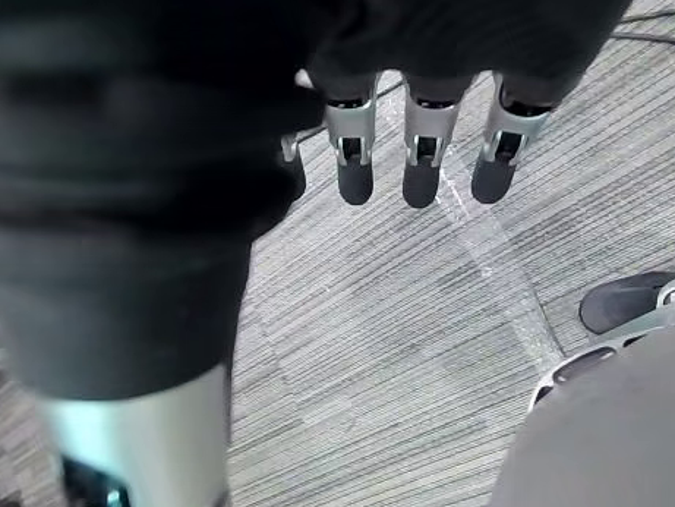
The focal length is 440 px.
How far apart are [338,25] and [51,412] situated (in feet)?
0.22

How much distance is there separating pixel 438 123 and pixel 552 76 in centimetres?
5.4

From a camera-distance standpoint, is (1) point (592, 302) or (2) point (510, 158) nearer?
(2) point (510, 158)

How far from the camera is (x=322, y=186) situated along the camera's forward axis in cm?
67.6

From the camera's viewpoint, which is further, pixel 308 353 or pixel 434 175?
pixel 308 353

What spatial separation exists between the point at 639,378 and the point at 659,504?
0.215ft

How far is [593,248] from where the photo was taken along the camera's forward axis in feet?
1.68

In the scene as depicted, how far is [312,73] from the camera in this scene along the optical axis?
103 mm

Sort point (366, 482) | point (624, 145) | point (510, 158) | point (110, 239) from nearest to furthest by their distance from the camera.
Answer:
point (110, 239) → point (510, 158) → point (624, 145) → point (366, 482)

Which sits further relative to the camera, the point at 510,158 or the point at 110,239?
the point at 510,158

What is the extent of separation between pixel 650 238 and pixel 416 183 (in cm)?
43.6

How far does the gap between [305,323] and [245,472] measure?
30.2 cm

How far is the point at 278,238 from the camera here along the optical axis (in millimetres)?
714

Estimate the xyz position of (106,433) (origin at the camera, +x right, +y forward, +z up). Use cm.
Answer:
(-3.2, 6.1, -2.5)

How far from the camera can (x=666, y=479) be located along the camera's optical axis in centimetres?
10.4

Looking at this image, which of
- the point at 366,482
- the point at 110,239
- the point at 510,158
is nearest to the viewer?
the point at 110,239

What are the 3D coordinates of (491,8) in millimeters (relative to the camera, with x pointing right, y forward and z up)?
(25, 75, 40)

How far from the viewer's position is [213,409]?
0.07 meters

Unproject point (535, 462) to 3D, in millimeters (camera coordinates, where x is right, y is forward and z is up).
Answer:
(68, 146, -72)

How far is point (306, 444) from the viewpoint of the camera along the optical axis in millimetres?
696

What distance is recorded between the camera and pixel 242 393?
754mm

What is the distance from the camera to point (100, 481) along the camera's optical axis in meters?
0.06

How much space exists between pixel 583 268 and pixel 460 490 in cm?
33.7
